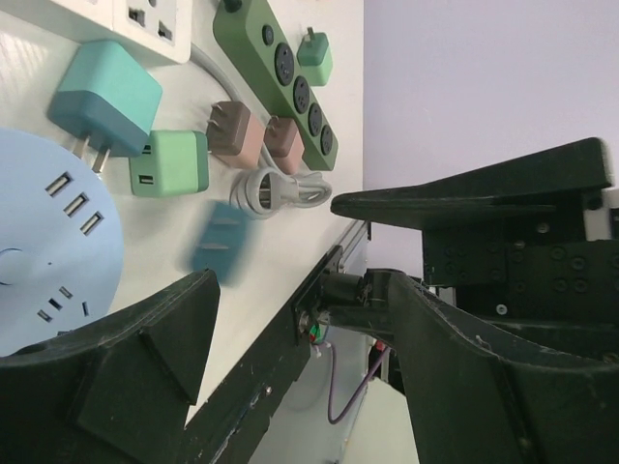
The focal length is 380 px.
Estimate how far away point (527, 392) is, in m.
0.051
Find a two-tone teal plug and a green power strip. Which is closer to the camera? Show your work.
Two-tone teal plug: pixel (106, 101), depth ≈ 18.1 cm
Green power strip: pixel (250, 36), depth ≈ 28.4 cm
Comparison: 18.1 < 28.4
Answer: two-tone teal plug
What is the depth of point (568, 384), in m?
0.044
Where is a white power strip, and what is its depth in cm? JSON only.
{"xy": [153, 28], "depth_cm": 19.7}
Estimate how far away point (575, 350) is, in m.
0.151
